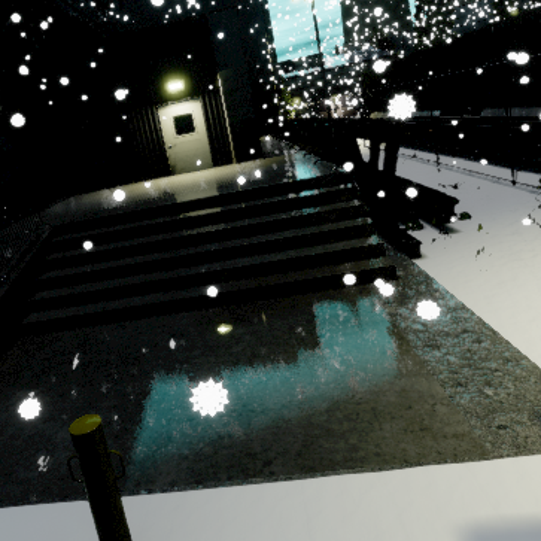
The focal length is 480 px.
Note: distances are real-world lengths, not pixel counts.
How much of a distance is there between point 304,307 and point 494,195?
293 inches

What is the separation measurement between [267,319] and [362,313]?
4.43 ft

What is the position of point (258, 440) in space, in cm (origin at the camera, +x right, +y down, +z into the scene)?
(-16, 157, 481)

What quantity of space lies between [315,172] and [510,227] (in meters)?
3.86

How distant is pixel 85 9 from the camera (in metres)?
22.3

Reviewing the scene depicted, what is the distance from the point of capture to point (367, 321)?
6887 millimetres

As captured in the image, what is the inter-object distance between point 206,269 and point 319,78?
2735 inches

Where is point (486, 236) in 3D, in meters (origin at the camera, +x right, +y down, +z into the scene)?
(3.96, -0.74, 9.82)

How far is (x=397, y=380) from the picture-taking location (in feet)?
18.0

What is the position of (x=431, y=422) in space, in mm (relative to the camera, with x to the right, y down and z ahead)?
(1378, 1312, 4809)

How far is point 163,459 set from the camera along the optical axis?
4687 millimetres

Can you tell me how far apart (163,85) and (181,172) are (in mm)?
3033

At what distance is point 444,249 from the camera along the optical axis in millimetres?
9451

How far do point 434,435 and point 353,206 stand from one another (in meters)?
5.33

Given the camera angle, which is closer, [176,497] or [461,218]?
[176,497]

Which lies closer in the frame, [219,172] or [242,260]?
[242,260]

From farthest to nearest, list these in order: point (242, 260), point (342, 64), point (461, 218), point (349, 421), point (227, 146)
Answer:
point (342, 64) → point (227, 146) → point (461, 218) → point (242, 260) → point (349, 421)

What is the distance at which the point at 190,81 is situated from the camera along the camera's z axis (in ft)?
50.1

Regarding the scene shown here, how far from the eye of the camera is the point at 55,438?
5174mm

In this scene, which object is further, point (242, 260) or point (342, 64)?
point (342, 64)

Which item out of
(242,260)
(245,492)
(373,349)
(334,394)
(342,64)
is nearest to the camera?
(245,492)

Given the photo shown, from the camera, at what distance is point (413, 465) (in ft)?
14.2

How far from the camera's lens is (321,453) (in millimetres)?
4563
